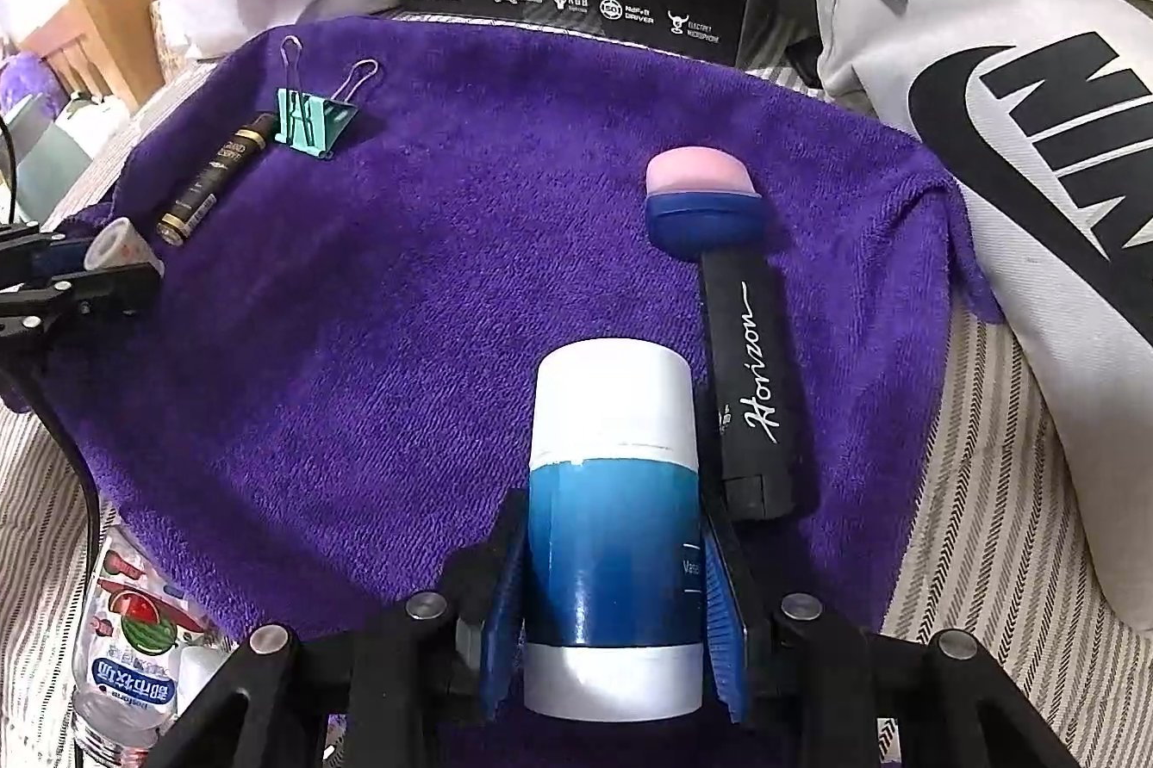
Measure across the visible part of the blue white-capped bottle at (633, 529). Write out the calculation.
Real size ≈ 3.2 cm
Edges: (528, 529), (699, 529)
Apparent size = 699 − 528 = 171 px
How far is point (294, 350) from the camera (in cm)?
14.8
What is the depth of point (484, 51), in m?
0.180
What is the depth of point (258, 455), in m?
0.132
